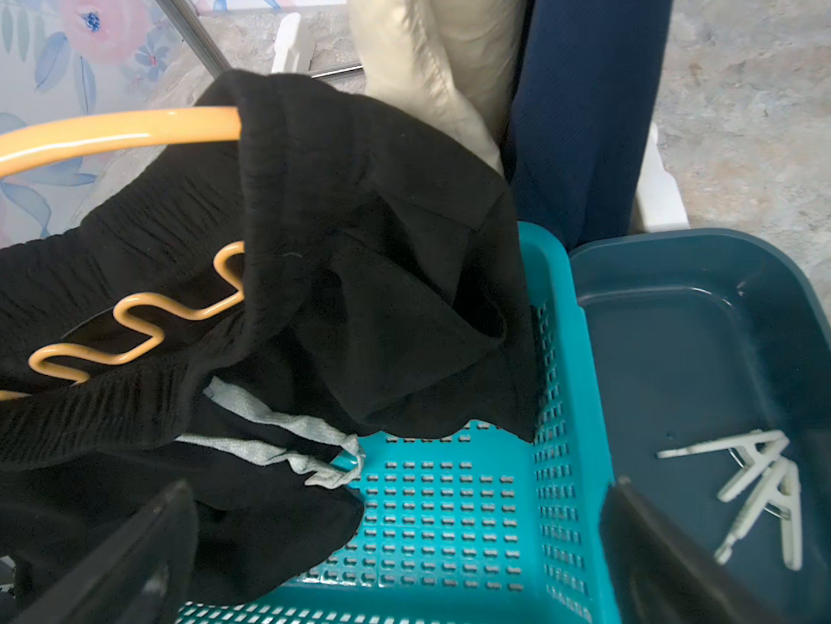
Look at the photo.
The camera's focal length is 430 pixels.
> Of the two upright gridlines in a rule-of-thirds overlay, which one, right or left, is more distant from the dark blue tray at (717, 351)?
left
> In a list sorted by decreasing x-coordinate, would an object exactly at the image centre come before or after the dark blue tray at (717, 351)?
after
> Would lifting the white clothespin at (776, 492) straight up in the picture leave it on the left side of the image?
no
